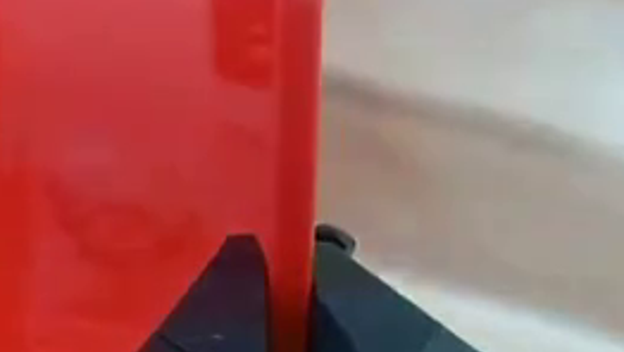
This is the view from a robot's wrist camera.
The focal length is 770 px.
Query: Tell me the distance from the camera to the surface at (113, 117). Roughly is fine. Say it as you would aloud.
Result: Seventeen centimetres.
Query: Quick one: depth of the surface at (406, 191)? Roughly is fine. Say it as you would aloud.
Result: Nineteen centimetres.
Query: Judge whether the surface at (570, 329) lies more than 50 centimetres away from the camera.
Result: No.
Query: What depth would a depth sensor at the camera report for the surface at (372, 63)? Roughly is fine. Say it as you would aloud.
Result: Eighteen centimetres.
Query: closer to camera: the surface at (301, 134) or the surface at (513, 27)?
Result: The surface at (301, 134).
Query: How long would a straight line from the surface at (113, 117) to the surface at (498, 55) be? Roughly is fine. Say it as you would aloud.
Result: Nine centimetres.
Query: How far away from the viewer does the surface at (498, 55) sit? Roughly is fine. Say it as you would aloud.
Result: Eighteen centimetres.
